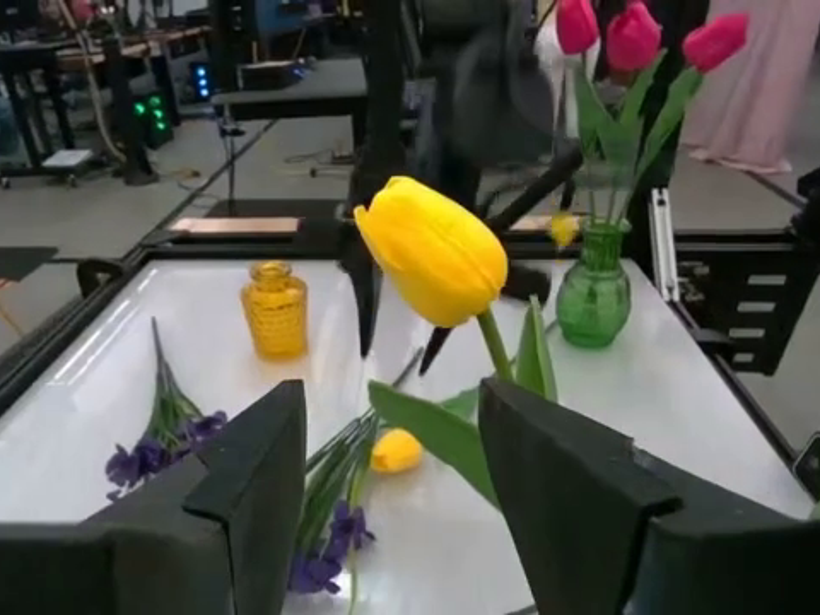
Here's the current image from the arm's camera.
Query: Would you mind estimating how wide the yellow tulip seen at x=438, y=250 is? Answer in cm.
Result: It's about 2.9cm across.
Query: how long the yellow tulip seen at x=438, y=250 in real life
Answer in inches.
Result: 1.8in or so.
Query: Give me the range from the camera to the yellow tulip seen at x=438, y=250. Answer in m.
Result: It's 0.153m away.
